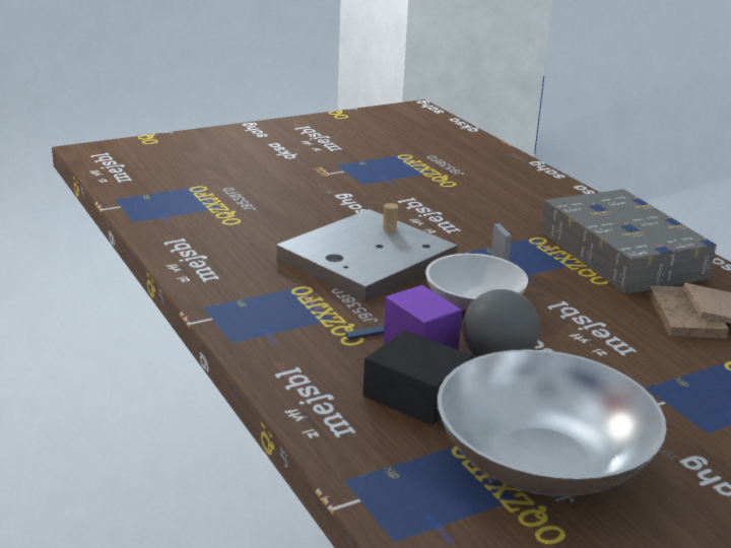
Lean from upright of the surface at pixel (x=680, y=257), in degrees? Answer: 0
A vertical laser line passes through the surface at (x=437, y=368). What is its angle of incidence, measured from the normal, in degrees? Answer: 0
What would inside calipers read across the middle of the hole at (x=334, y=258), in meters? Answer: 0.019
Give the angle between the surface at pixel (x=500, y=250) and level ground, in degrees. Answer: 89
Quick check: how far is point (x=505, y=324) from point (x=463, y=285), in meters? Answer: 0.170
